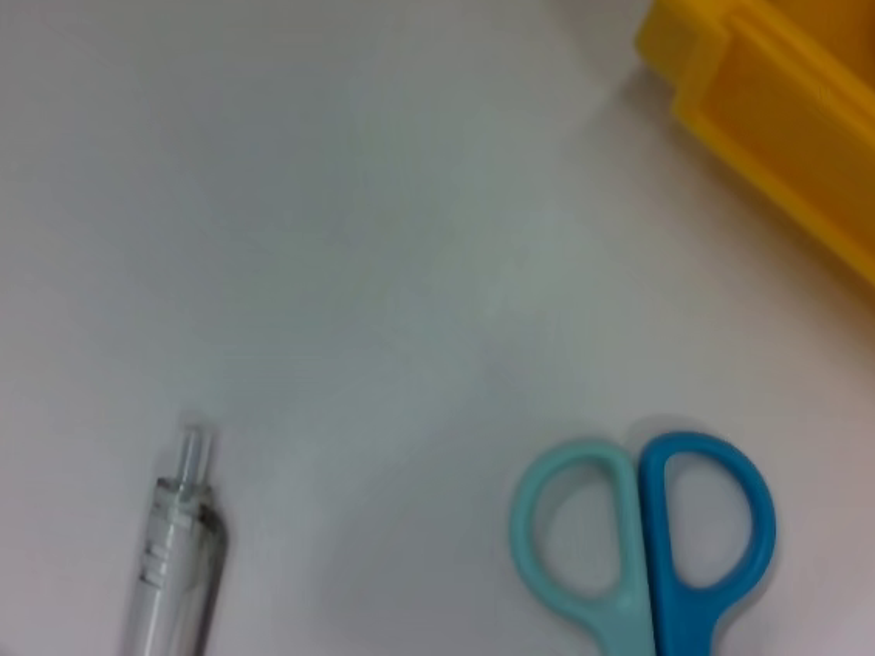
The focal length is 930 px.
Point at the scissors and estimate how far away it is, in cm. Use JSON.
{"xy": [654, 613], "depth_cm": 18.4}
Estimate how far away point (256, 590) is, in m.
0.186
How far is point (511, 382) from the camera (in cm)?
19.4
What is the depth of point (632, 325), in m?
0.197
